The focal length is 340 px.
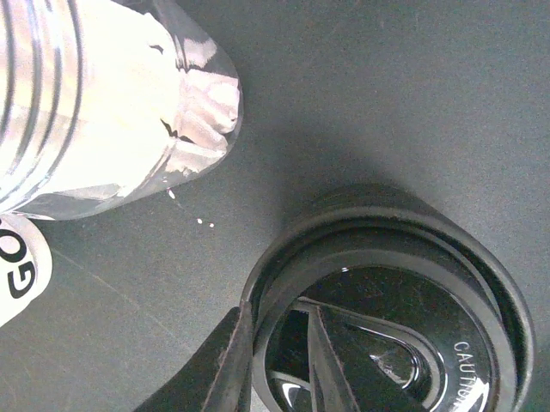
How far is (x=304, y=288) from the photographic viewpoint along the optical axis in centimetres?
9.3

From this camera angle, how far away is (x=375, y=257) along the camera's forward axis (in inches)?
3.56

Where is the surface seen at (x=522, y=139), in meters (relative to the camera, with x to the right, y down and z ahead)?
(0.117, -0.032, 0.155)

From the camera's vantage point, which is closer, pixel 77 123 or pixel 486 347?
pixel 77 123

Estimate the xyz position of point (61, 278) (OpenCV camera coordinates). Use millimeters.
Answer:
(-127, 43, 201)

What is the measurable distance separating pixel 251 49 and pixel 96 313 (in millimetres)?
176

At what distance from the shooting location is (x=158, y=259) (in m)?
0.191

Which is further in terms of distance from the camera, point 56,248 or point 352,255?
point 56,248

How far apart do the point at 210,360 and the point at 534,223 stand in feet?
0.567

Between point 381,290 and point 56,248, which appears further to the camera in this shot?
point 56,248

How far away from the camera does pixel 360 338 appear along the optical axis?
10.3 centimetres

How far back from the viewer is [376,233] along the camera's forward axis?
95mm

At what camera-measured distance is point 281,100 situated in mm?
165

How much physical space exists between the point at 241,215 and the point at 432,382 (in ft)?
0.370

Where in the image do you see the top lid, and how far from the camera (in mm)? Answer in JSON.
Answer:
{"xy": [387, 360], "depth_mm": 105}

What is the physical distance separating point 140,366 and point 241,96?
0.172m

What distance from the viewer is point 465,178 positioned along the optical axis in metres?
0.162

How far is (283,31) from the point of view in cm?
15.9
